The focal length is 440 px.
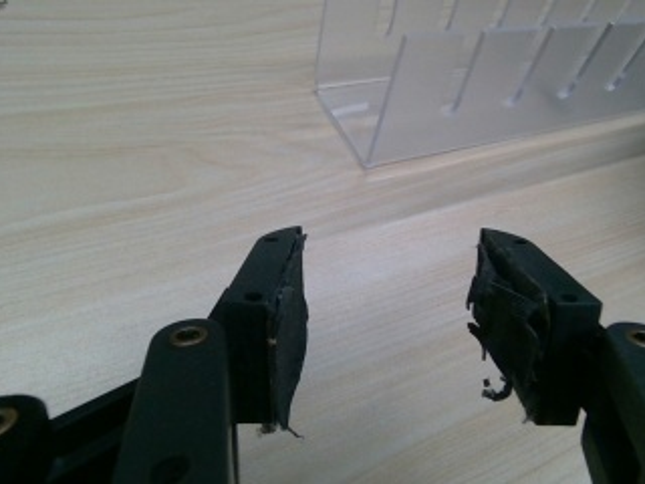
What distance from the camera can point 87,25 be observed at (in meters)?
0.26

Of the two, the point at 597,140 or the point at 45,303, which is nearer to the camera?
the point at 45,303

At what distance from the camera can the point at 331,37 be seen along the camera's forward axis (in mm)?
220

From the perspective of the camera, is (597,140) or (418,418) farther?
(597,140)

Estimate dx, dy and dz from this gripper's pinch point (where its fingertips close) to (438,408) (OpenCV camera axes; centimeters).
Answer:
(2.2, 5.0, 3.7)

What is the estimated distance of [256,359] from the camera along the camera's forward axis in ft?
0.25

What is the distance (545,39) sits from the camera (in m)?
0.18

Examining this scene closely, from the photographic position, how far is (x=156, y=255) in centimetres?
17.2

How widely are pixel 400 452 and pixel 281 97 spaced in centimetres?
18.5

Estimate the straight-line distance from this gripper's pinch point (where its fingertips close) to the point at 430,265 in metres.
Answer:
0.08

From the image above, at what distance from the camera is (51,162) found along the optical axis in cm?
19.3

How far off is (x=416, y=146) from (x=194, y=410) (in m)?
0.18

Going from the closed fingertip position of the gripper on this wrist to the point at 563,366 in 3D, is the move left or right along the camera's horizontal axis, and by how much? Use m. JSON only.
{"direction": "right", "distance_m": 0.024}

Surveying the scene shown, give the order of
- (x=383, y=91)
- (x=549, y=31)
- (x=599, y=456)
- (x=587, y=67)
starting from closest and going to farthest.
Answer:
1. (x=599, y=456)
2. (x=549, y=31)
3. (x=587, y=67)
4. (x=383, y=91)

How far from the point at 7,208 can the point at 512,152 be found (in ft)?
0.79

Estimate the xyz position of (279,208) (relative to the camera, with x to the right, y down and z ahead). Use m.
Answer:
(-0.018, -0.015, 0.194)

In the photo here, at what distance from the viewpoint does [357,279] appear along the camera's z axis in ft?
0.58

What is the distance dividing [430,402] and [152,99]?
192 mm

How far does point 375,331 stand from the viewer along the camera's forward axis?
6.46 inches

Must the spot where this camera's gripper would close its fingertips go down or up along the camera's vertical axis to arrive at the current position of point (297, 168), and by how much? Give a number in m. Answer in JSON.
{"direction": "up", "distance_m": 0.043}

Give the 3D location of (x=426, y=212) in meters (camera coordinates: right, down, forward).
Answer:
(0.050, -0.014, 0.205)

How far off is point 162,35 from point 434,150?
17.2 centimetres

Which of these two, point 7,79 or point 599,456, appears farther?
point 7,79

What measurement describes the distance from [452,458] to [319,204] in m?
0.11

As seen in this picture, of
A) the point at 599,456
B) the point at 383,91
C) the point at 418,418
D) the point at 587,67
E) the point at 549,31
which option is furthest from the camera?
the point at 383,91

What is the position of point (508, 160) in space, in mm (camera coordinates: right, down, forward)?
(104, -45, 236)

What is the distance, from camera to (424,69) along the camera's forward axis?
0.17 metres
